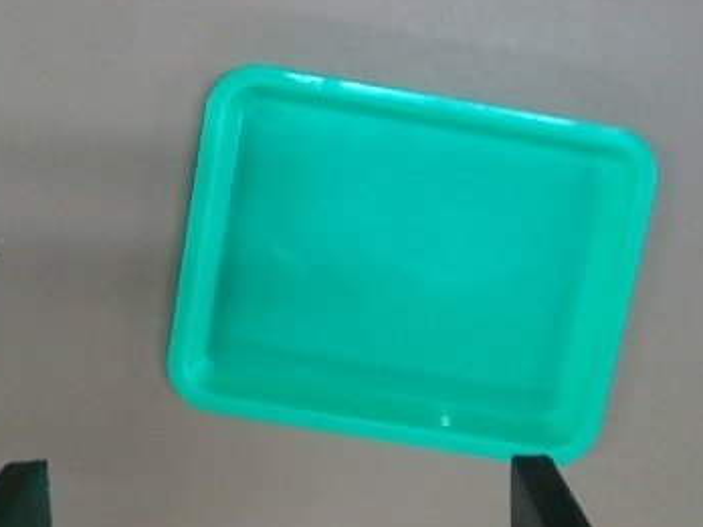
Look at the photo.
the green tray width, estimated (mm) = 332
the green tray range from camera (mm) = 607
